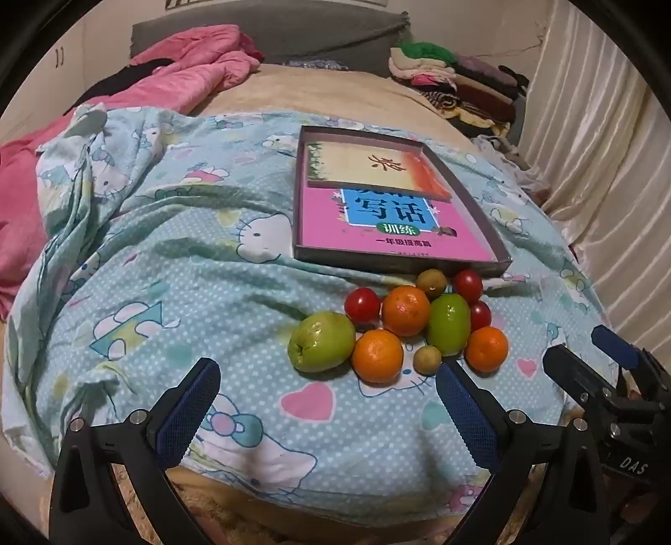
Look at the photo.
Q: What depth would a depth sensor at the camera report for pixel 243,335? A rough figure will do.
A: 170 millimetres
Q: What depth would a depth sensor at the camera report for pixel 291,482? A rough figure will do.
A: 129 millimetres
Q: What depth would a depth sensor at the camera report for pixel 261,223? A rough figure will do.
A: 249 millimetres
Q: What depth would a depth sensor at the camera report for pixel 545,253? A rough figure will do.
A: 295 millimetres
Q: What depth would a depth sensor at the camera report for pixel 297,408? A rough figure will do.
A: 154 millimetres
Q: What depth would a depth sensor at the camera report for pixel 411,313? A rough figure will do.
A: 189 millimetres
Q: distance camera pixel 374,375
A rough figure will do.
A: 168 millimetres
